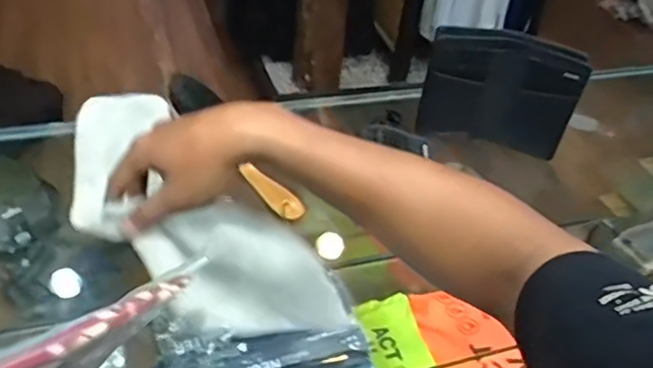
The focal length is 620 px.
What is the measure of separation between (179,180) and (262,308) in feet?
0.426

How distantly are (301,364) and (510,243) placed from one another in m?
0.433

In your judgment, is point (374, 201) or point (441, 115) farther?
point (441, 115)

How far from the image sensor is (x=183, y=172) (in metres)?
0.449

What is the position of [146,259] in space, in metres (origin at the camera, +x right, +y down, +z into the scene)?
(-0.142, 0.060, 0.487)

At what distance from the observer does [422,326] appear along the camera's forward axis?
3.299 feet

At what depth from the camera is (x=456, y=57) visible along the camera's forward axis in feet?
2.182

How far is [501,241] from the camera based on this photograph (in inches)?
16.53

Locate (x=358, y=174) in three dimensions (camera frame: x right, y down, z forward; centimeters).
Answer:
(2.3, -0.7, 43.7)

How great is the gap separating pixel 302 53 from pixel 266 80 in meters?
0.291

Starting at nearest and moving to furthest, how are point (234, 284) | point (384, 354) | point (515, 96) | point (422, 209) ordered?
1. point (422, 209)
2. point (234, 284)
3. point (515, 96)
4. point (384, 354)

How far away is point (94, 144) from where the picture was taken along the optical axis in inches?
25.12

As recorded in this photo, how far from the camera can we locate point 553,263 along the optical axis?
40.8cm

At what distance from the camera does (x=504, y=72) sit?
2.216ft

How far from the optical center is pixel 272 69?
2.889m

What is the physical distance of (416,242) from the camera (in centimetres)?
45.0

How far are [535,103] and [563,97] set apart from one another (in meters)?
0.029

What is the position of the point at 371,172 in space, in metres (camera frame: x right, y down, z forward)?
(0.032, -0.008, 0.441)

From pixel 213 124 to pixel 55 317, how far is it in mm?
1412

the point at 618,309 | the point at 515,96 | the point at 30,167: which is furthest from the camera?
the point at 30,167

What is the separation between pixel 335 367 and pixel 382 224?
0.381 m

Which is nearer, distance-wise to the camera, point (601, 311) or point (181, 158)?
point (601, 311)

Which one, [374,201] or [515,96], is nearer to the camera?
[374,201]
